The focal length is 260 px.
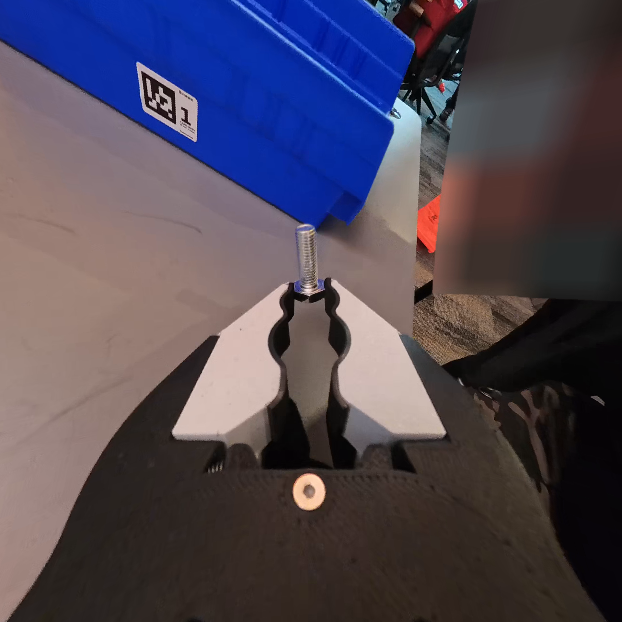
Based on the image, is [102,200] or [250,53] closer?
[250,53]

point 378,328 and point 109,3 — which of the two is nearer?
point 378,328

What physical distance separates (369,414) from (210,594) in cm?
4.4

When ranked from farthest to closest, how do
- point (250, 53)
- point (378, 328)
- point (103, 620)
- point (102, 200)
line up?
point (102, 200), point (250, 53), point (378, 328), point (103, 620)

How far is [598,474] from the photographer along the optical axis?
0.234m

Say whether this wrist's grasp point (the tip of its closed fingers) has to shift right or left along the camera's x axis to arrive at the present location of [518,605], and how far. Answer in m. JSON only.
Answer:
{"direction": "right", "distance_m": 0.029}

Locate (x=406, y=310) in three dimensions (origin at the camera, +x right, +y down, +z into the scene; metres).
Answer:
(0.089, 0.000, 0.244)

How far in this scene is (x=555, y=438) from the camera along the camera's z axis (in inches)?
11.03

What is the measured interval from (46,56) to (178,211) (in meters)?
0.134

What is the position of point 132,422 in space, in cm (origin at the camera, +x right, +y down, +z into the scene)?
(-4.5, 2.8, 6.5)

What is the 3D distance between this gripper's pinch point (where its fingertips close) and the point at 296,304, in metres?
0.045

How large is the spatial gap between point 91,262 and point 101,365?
0.060 m

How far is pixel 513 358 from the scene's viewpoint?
12.59 inches

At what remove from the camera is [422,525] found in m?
0.045

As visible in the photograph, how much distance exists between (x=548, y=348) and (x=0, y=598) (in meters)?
0.432

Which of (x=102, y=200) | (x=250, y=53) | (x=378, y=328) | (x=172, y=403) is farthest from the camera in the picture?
(x=102, y=200)

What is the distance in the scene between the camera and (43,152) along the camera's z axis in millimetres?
160

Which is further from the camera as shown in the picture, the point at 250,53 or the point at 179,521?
the point at 250,53

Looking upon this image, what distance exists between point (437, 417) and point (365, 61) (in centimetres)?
36.6

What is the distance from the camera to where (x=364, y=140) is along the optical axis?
0.158 m

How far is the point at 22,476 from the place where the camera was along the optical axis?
0.334ft

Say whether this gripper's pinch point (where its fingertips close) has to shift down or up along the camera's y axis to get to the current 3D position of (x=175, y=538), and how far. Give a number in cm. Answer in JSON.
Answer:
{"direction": "down", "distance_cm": 5.3}

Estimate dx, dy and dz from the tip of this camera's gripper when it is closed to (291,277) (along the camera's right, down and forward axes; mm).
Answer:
(-16, -11, 51)

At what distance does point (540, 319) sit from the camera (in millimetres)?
310

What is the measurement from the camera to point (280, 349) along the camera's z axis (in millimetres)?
104

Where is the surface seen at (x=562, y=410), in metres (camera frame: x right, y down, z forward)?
(0.283, 0.112, 0.293)

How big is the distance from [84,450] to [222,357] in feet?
0.284
